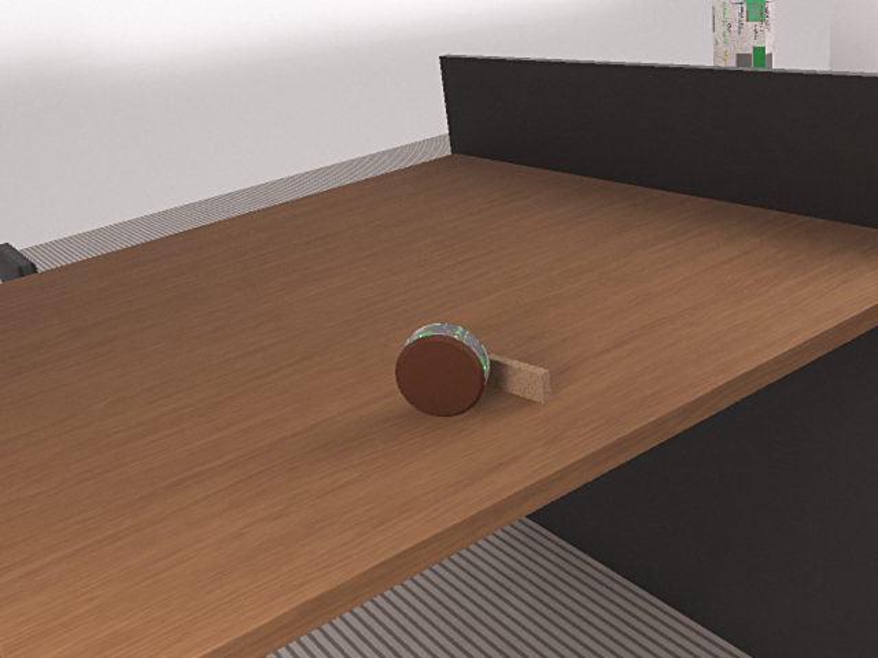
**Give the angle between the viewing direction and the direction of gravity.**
67 deg

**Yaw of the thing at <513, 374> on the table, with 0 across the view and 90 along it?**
46 deg

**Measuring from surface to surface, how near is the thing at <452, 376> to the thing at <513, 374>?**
2.3 cm

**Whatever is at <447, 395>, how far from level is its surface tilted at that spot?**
90 deg

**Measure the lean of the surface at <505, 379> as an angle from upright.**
0 deg

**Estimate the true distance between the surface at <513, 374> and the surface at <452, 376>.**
7.1 cm

